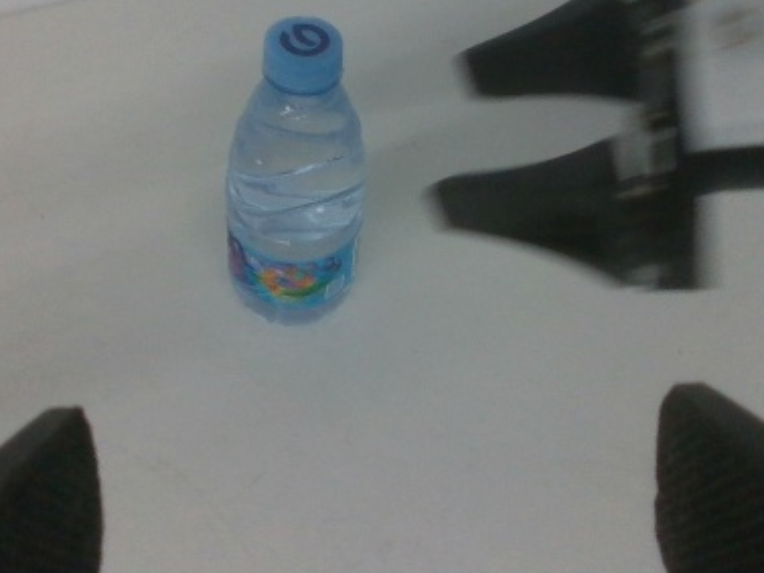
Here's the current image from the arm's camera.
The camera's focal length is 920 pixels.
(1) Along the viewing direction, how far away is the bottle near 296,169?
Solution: 37.5 centimeters
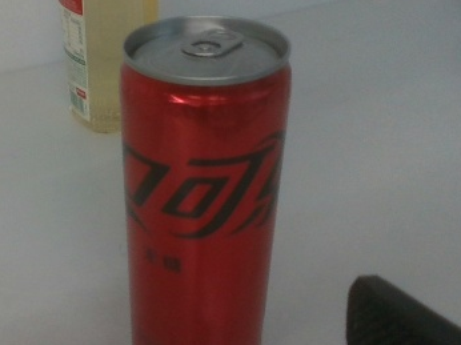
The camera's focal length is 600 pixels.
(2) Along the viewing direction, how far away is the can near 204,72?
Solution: 17.5 centimeters
